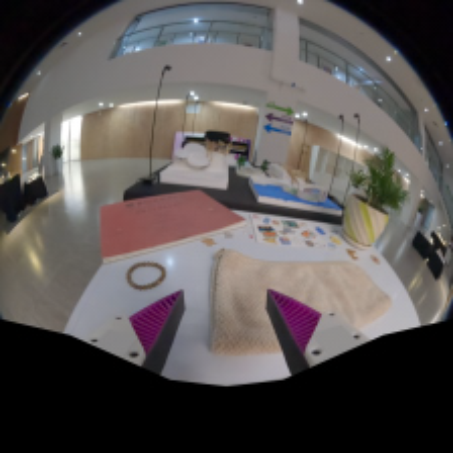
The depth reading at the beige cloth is 27 cm.
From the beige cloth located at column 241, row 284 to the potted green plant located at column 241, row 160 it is 108 cm.
